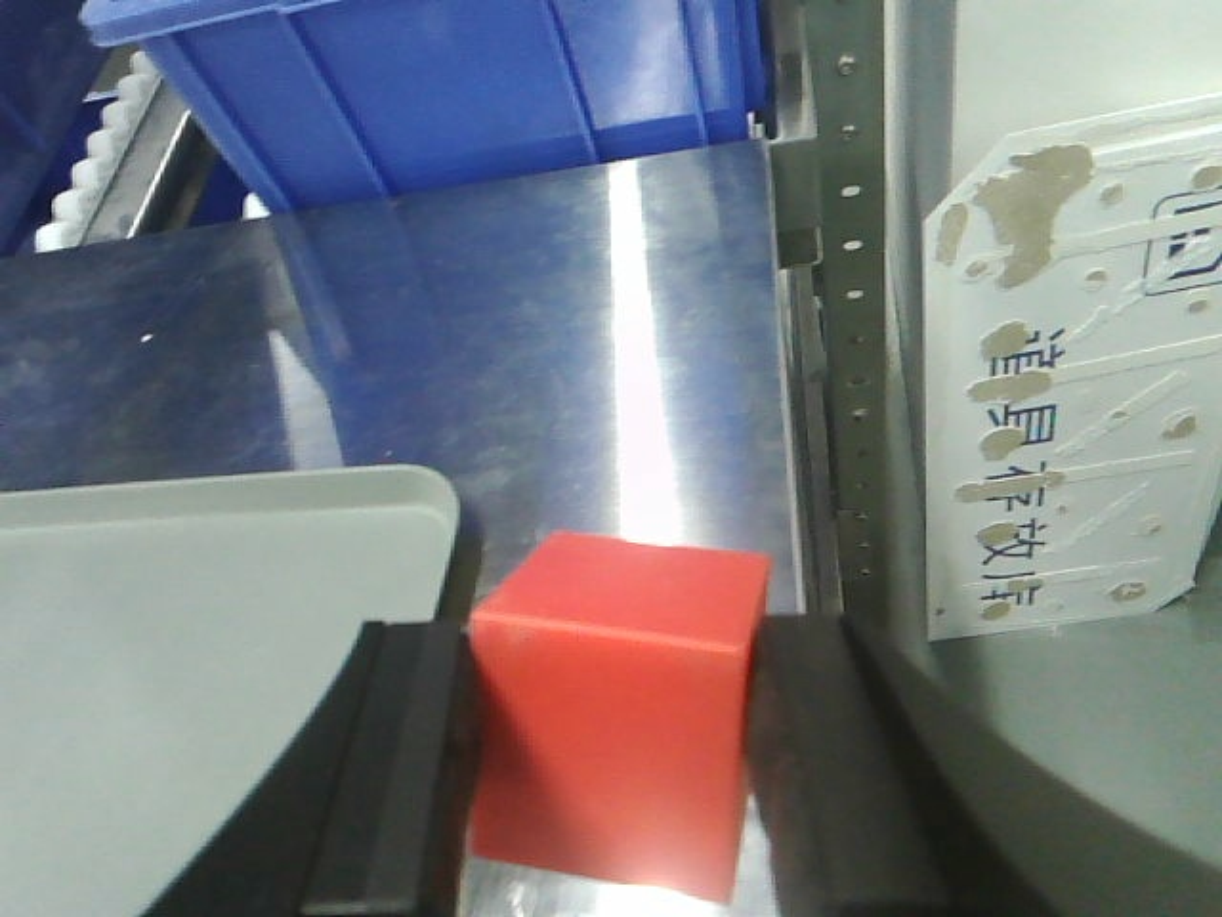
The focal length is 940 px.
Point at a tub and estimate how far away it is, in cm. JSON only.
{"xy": [442, 86], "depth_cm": 50.3}
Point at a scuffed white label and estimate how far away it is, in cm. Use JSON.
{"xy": [1070, 381], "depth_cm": 82.5}
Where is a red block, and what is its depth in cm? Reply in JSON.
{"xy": [613, 736], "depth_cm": 10.8}
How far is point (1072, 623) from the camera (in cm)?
107.3
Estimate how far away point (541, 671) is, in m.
0.108
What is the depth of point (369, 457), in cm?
40.0
